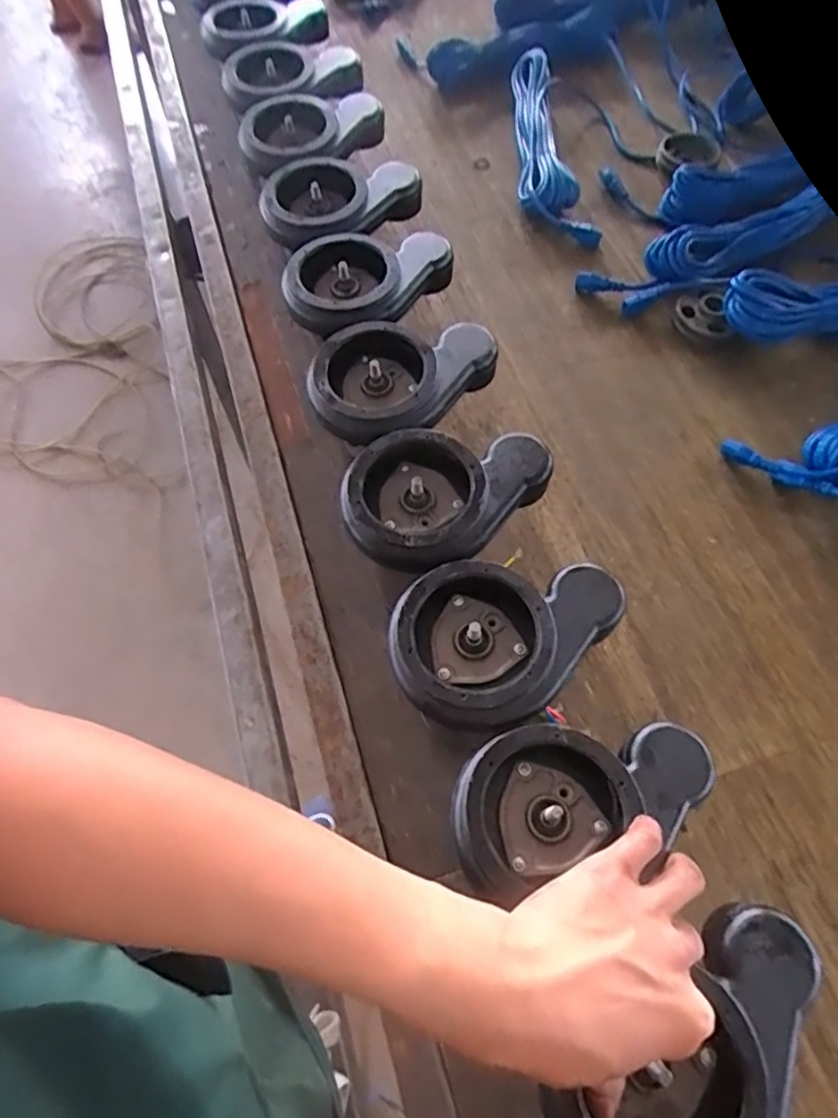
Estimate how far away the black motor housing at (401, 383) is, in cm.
57.3
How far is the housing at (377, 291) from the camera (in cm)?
63.1
